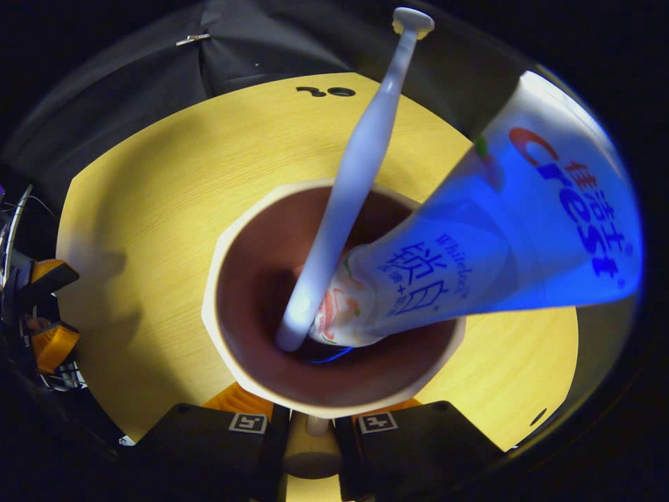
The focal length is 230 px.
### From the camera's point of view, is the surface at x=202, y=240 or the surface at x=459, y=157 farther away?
the surface at x=459, y=157

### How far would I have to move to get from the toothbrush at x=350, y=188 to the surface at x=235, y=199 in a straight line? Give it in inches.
roughly 7.6 inches

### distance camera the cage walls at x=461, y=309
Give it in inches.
I don't see the cage walls anywhere in the frame.

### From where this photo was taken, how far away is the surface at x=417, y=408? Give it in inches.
roughly 2.4 inches

